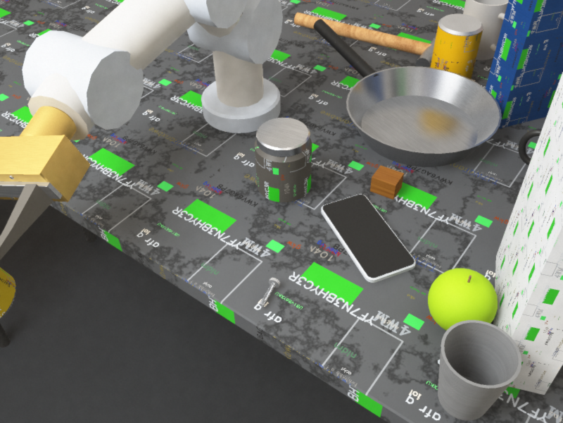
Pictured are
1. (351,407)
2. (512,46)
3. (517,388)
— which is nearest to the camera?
(517,388)

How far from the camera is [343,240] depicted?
0.766 metres

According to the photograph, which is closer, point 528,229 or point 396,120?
point 528,229

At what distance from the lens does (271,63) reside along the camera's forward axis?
1.107m

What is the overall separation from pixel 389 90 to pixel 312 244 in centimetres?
37.3

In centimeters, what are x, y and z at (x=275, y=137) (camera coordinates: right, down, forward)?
(-0.8, -9.9, 77.9)

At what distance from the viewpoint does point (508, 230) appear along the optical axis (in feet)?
2.285

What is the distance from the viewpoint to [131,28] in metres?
0.718

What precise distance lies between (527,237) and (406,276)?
18.3 cm

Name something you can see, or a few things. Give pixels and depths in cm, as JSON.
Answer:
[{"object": "can", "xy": [457, 44], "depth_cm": 96.6}, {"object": "pan", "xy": [416, 110], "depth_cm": 98.1}]

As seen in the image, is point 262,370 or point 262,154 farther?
point 262,370

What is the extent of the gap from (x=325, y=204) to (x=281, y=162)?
0.327 feet

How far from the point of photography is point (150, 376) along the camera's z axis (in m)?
1.393

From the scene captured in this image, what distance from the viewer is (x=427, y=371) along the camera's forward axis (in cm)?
63.5

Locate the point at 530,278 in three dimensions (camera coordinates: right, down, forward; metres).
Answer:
(0.227, 0.061, 0.530)

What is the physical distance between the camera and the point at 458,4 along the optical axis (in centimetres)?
127.1

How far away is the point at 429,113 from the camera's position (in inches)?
38.30

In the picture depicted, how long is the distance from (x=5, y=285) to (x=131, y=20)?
347mm
